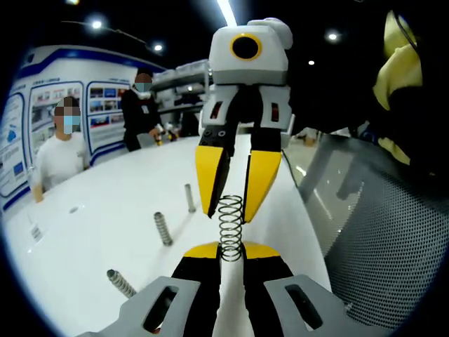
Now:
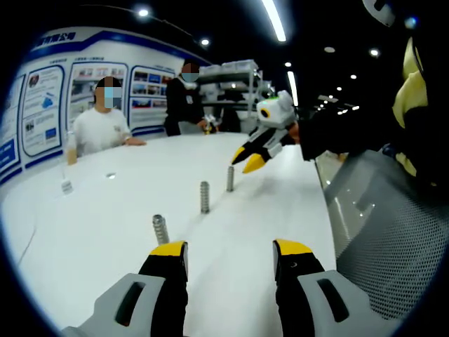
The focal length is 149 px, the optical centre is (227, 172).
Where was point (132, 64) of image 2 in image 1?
[88, 81]
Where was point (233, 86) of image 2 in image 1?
[190, 88]
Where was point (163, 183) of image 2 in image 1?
[122, 213]
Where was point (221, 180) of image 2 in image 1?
[182, 198]
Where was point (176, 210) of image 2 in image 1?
[138, 247]
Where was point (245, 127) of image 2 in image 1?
hidden
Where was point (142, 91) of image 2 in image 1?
[99, 108]
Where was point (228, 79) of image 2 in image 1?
[184, 83]
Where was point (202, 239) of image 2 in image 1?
hidden
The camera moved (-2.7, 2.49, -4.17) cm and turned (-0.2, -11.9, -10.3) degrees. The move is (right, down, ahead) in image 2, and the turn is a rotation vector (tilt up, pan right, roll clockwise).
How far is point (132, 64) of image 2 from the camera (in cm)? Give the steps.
Same point in image 1: (88, 81)
Lens distortion: too large to triangulate
Estimated depth ≈ 146.7 cm
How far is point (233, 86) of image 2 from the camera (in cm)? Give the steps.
Same point in image 1: (190, 88)
Lens distortion: too large to triangulate
Estimated depth ≈ 372.7 cm
